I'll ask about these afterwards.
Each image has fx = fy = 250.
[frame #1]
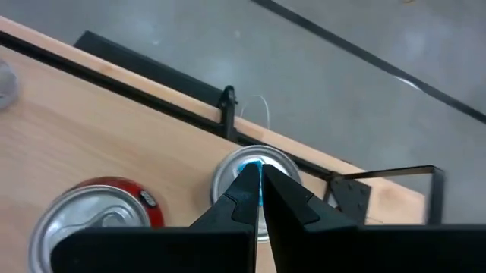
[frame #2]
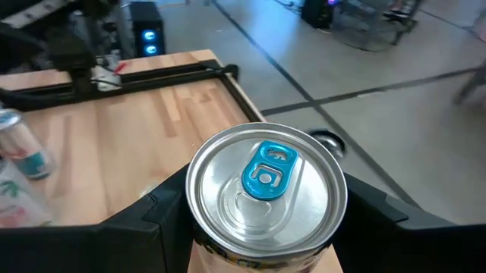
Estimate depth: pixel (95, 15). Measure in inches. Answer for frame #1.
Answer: About 45.5 in from the camera.
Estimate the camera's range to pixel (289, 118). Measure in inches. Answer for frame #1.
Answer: The depth is 49.8 in.
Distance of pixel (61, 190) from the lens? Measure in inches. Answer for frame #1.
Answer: The depth is 8.9 in.
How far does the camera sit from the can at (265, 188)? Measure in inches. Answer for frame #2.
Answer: The can at (265, 188) sits about 2.9 in away.
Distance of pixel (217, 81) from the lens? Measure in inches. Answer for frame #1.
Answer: Estimated at 48.0 in.
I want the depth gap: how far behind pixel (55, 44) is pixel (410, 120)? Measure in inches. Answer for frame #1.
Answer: 46.4 in farther.
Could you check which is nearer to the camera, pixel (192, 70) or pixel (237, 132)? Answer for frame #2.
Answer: Pixel (237, 132) is in front.
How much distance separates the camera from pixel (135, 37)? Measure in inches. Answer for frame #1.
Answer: It's 46.2 in away.
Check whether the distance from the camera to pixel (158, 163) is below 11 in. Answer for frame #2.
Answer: No
